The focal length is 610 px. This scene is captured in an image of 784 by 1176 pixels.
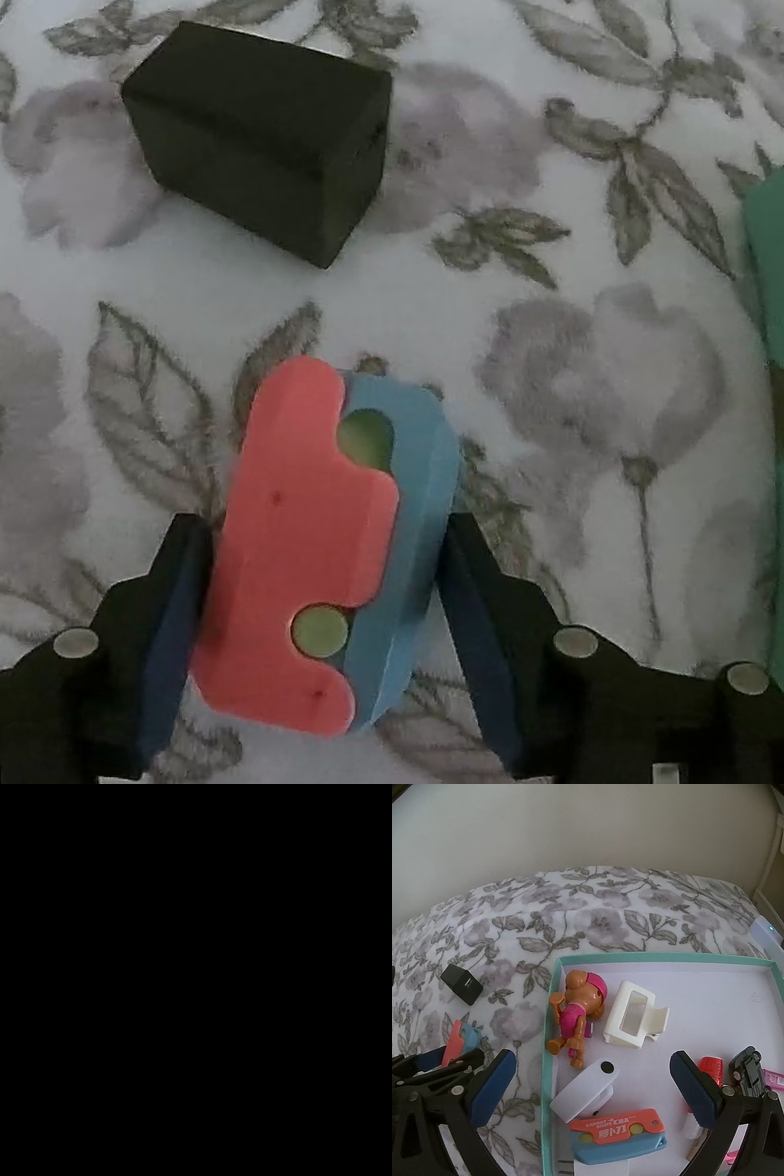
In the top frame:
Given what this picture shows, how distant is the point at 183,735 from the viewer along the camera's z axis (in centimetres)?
11.0

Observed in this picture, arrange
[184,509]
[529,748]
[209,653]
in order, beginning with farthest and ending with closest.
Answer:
1. [184,509]
2. [209,653]
3. [529,748]

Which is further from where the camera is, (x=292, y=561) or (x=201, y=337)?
(x=201, y=337)

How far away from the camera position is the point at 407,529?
108 millimetres

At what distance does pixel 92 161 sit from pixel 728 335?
17.5cm

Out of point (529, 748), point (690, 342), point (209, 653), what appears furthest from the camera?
point (690, 342)

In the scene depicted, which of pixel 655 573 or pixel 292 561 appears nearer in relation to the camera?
pixel 292 561

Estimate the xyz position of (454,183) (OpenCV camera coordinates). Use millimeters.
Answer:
(17, -52, 145)

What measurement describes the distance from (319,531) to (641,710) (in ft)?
0.204

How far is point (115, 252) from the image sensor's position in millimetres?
131

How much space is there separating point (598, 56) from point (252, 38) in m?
0.111

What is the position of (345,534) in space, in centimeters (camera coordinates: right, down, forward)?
(-0.8, 2.5, 10.5)

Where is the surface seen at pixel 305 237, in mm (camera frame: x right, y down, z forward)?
(-18, -32, 123)

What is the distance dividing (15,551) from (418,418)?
0.308 ft

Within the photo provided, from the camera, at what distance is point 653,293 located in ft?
0.474

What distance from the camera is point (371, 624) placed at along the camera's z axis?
10.2 centimetres

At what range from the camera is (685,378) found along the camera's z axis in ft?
0.461

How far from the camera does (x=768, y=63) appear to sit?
0.562 feet

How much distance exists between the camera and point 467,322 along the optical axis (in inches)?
5.40

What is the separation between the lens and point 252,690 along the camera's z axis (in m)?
0.099

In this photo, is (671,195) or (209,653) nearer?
(209,653)

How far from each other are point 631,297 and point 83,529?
141 mm
